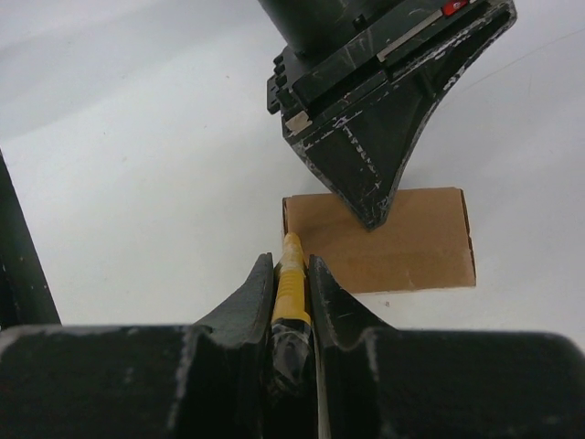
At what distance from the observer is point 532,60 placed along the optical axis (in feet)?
1.186

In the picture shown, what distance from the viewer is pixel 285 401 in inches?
3.07

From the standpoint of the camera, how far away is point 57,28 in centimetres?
35.0

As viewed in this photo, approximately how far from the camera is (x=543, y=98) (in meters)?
0.352

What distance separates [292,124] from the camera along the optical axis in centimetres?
14.9

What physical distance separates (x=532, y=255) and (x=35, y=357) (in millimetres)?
367

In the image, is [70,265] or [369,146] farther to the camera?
[70,265]

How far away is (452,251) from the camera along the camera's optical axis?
210 millimetres

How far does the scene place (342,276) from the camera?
0.667ft

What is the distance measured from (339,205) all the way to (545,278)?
8.81 inches

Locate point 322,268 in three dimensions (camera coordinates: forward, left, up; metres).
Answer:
(0.122, -0.009, -0.016)

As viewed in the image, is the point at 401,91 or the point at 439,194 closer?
the point at 401,91

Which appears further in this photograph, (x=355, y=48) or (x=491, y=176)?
(x=491, y=176)

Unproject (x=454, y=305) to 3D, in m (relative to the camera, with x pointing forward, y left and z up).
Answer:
(0.303, -0.135, -0.071)

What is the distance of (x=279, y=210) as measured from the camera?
12.48 inches

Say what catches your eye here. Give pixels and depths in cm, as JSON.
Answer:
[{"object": "utility knife", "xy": [291, 286], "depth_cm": 10.6}]

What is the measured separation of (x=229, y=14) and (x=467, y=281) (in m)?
0.335

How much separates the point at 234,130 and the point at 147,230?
0.119 metres
